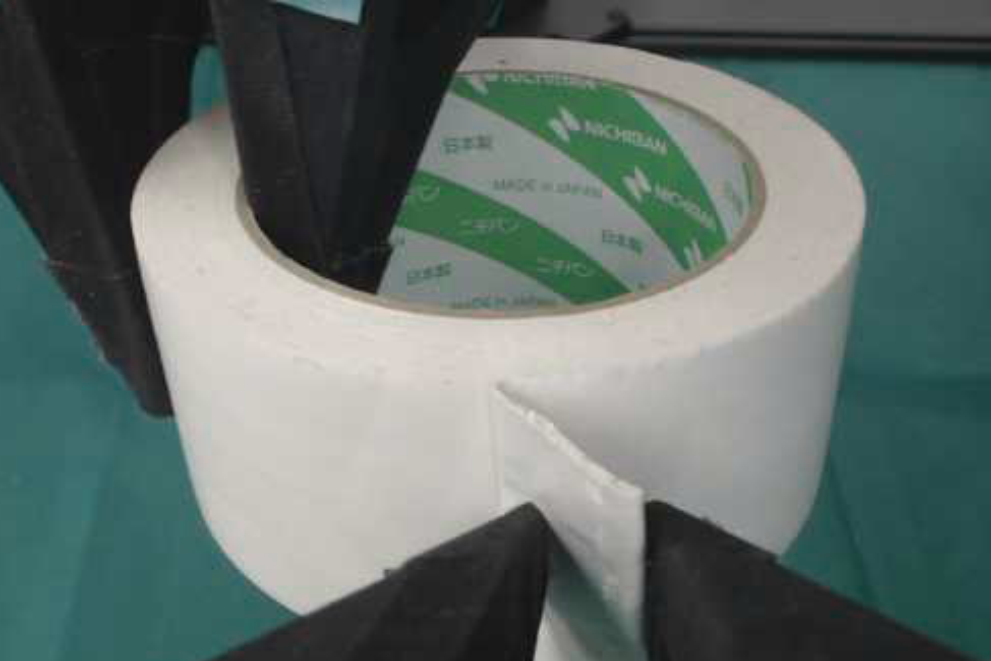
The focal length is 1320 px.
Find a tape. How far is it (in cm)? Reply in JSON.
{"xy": [605, 326], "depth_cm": 15.8}
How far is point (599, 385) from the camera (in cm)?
15.3
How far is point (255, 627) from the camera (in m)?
0.391
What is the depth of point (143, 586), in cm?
40.0
